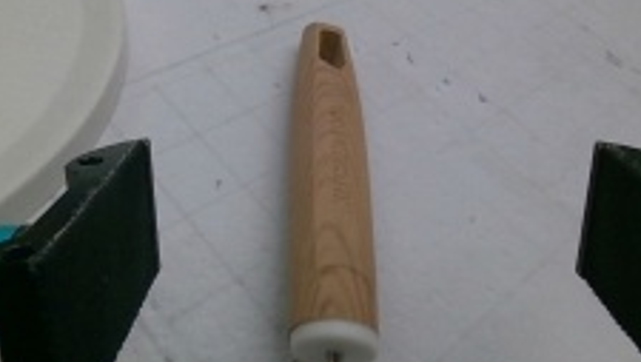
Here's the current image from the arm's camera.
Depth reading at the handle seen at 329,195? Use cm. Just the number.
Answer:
16.0
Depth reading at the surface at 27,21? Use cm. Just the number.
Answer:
19.4
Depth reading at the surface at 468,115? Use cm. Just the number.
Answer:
22.0
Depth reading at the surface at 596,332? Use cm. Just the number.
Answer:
17.2
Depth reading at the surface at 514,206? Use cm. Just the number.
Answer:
19.6
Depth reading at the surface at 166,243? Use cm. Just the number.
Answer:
16.4
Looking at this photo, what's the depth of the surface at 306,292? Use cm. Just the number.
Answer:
14.3
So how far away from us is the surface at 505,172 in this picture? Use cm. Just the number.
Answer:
20.5
